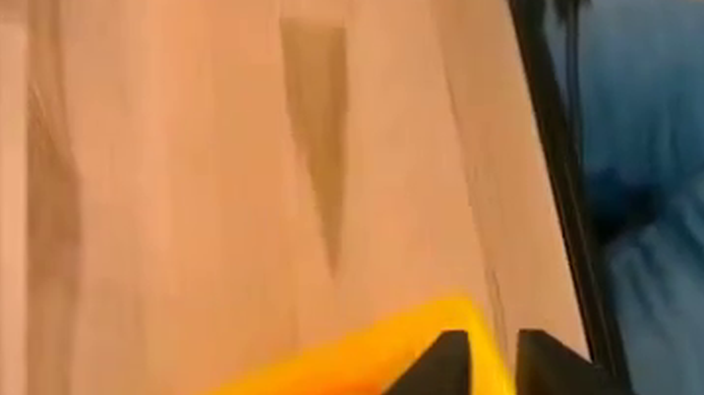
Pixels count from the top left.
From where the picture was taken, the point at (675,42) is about 21 inches away.
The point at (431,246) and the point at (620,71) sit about 13 inches from each other.
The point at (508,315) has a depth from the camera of 11 inches.
